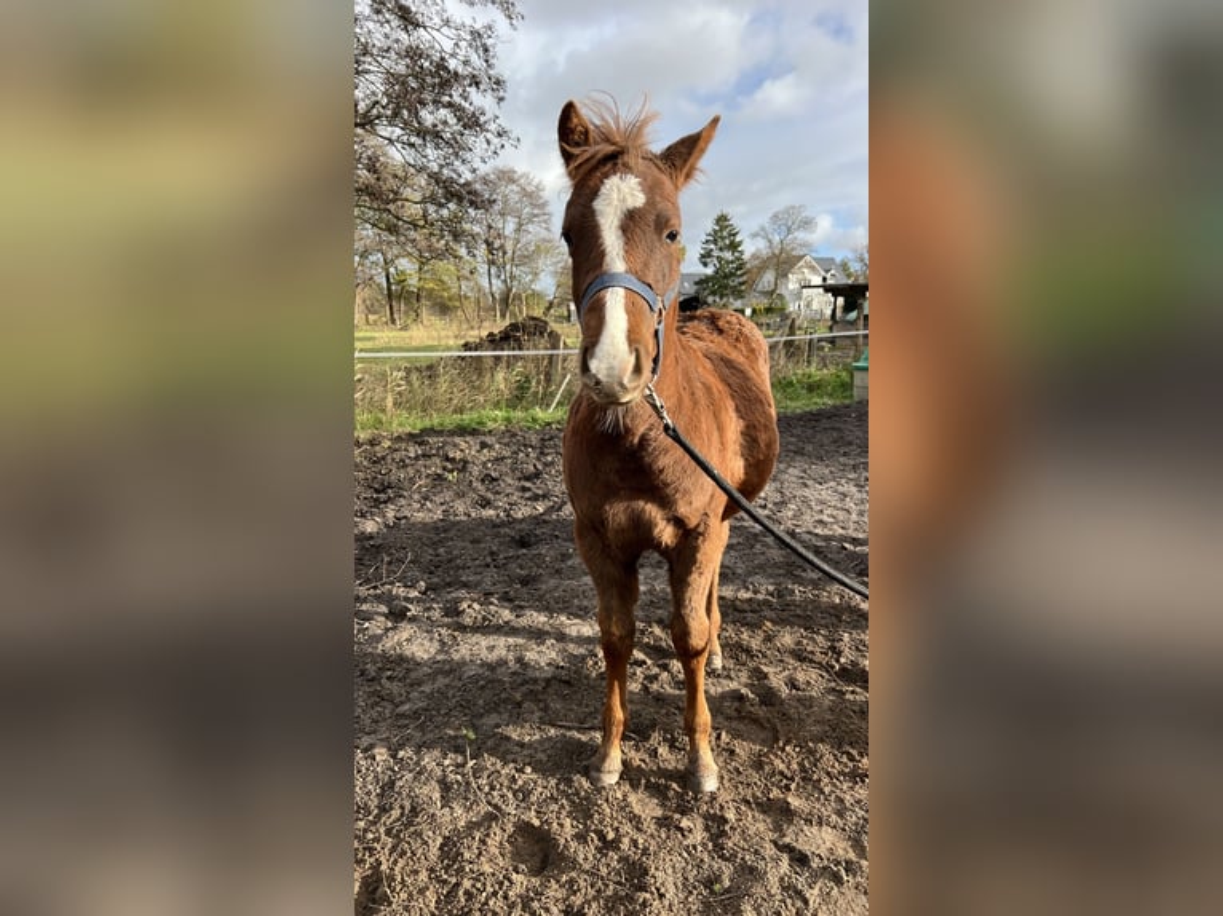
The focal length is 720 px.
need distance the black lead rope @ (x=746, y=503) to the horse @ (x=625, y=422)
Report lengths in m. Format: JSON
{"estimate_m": 0.319}
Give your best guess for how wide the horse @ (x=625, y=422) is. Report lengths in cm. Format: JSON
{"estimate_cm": 45.9}
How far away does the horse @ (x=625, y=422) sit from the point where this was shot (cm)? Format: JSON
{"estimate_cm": 159.7}
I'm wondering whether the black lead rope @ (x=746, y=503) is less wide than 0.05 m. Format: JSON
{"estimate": true}
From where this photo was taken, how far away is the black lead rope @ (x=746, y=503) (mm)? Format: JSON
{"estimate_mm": 1564}
